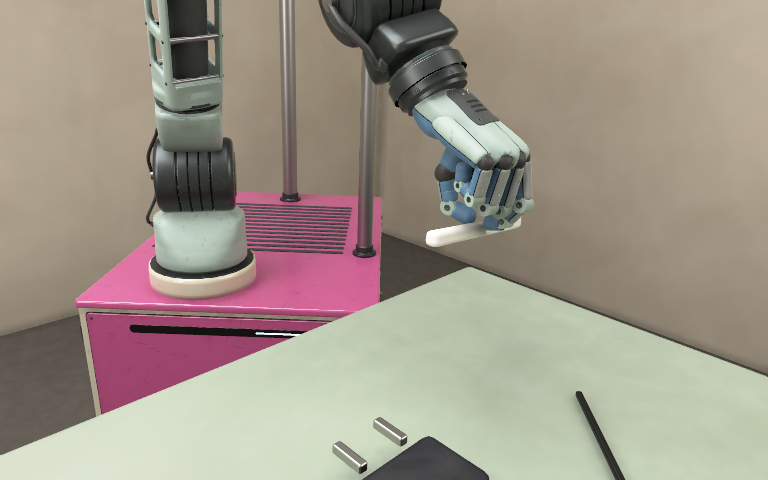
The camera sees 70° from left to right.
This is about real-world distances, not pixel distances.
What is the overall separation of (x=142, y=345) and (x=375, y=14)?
77.5 centimetres

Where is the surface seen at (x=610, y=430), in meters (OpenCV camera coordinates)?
(0.193, 0.162, 0.469)

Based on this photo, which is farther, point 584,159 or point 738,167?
point 584,159

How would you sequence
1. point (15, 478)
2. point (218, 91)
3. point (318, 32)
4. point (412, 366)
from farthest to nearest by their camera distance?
point (318, 32), point (218, 91), point (412, 366), point (15, 478)

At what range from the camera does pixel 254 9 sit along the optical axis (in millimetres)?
2342

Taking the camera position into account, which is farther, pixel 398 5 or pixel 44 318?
pixel 44 318

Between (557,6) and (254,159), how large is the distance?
1.446 m

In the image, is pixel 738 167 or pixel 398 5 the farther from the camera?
pixel 738 167

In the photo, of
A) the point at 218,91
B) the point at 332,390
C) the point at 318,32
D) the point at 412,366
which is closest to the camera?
the point at 332,390

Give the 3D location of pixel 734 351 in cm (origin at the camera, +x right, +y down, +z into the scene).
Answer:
(128.1, 40.8, 201.8)

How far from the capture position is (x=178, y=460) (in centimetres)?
41.6

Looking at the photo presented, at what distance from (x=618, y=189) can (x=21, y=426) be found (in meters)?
2.175

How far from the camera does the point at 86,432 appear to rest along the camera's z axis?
1.448 feet

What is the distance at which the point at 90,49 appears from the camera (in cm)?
194.6

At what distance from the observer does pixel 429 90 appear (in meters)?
0.422

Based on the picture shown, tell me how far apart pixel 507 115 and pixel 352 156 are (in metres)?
0.878

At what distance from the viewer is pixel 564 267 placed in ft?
7.999

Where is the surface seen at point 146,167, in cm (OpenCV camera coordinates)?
(-94.5, -28.9, 219.7)

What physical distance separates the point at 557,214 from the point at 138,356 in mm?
1890

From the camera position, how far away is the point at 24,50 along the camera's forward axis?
1.812 metres

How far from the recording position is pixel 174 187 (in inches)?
35.81

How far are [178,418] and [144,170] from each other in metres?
1.948

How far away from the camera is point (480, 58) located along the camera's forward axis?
2516mm
